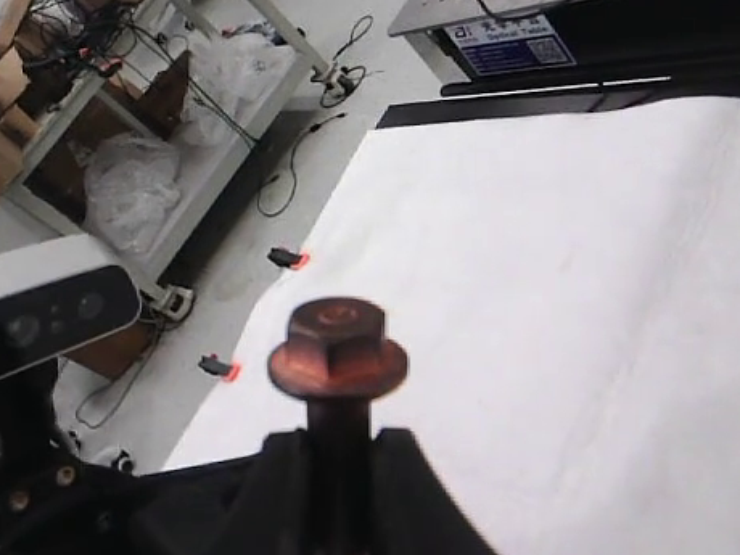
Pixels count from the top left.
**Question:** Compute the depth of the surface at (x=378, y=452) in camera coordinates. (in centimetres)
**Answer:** Its depth is about 10.5 centimetres.

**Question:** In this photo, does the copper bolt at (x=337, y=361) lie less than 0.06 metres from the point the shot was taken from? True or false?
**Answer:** False.

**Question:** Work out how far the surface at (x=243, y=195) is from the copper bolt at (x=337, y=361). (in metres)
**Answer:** Just about 2.585 metres.

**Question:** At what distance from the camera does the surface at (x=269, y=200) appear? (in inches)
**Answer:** It's about 97.9 inches away.

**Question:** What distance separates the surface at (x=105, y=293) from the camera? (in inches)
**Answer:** Approximately 6.3 inches.

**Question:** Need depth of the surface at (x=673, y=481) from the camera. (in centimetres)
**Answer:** It's roughly 41.4 centimetres from the lens.

